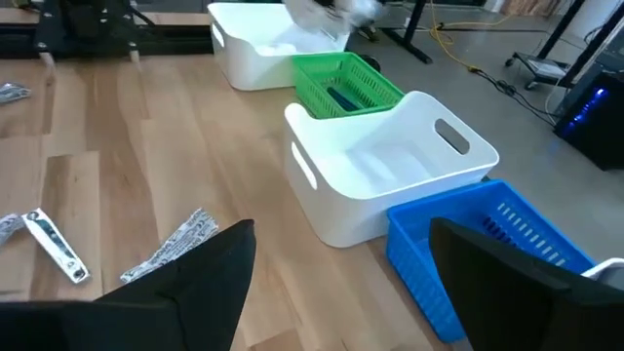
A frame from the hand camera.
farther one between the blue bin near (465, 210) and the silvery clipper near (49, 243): the blue bin
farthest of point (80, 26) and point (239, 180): point (80, 26)
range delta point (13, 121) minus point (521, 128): -204 centimeters
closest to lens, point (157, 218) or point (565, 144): point (157, 218)
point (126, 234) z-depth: 27 centimeters
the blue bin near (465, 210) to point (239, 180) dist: 24 centimeters
